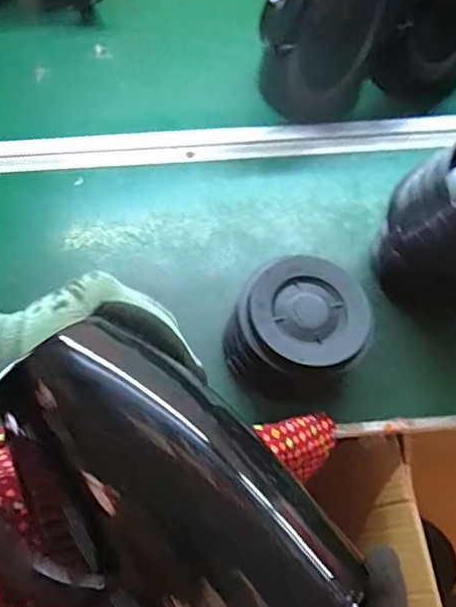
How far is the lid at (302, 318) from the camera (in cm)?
52.1
